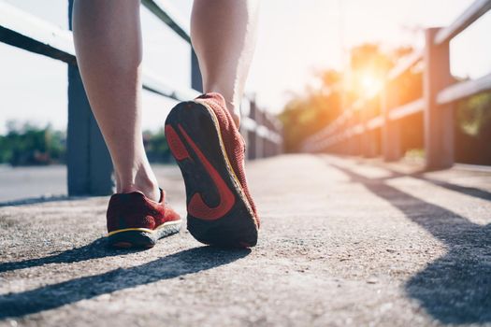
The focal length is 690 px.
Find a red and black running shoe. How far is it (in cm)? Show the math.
Location: (212, 172)
Endpoints: (194, 101), (231, 245)
Size in the image = sqrt((231 - 194)^2 + (245 - 101)^2) = 149 px
Real size: about 22.7 cm
Distance from the camera = focal length * real size / size in the image = 690 * 22.7 / 149 = 105.1 cm
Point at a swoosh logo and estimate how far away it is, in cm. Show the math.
Location: (217, 180)
Endpoints: (180, 124), (218, 218)
Size in the image = sqrt((218 - 180)^2 + (218 - 124)^2) = 101 px
Real size: about 15.4 cm
Distance from the camera = focal length * real size / size in the image = 690 * 15.4 / 101 = 105.2 cm
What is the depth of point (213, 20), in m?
1.165
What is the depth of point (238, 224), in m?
1.059
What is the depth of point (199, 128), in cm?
104.4
